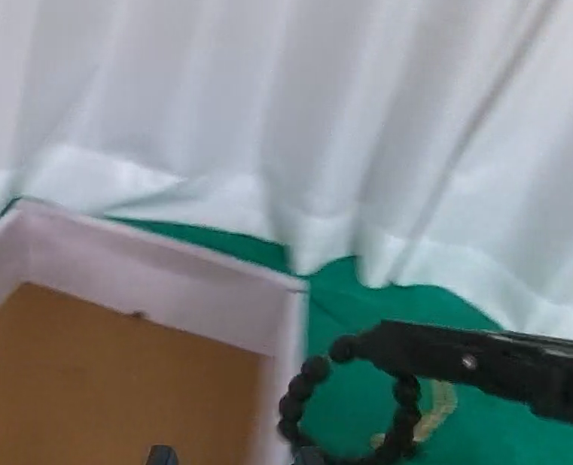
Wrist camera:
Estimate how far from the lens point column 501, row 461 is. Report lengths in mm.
Close to 489 mm.
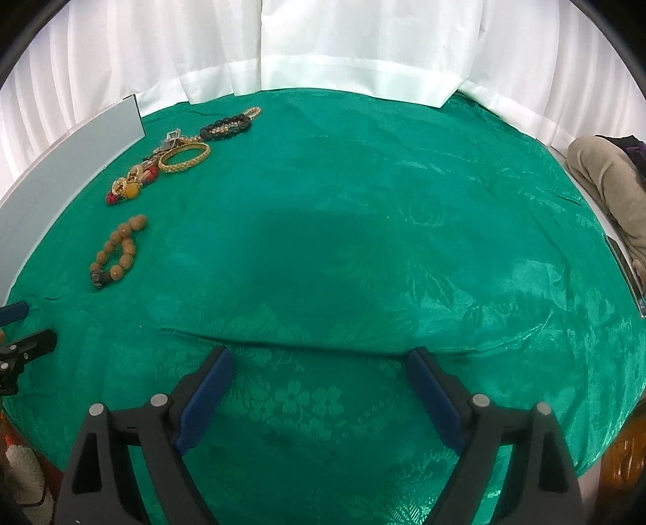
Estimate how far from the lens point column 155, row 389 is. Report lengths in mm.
Close to 99 mm.
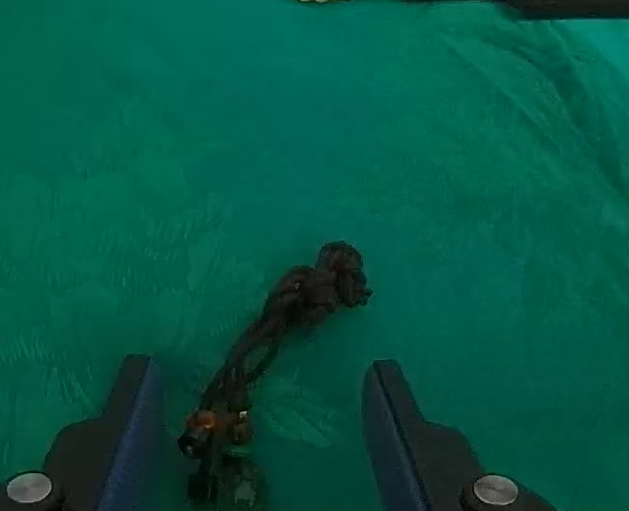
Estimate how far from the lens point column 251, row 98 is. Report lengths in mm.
Close to 174 mm.
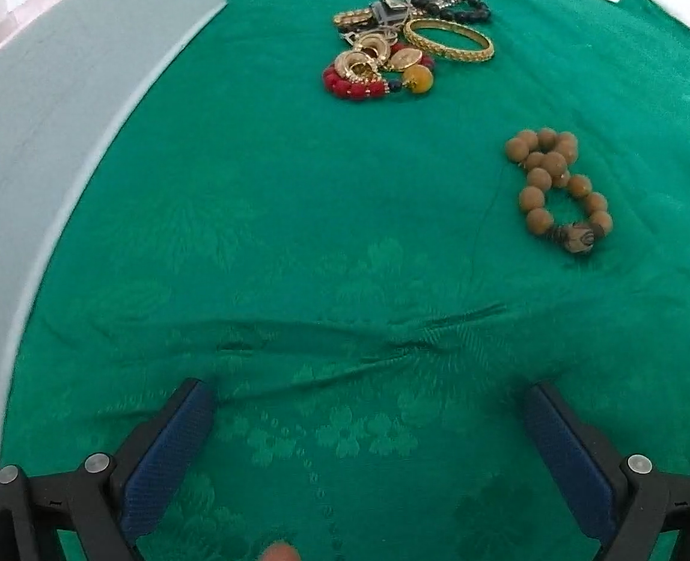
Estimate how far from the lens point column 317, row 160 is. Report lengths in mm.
Close to 162 mm.
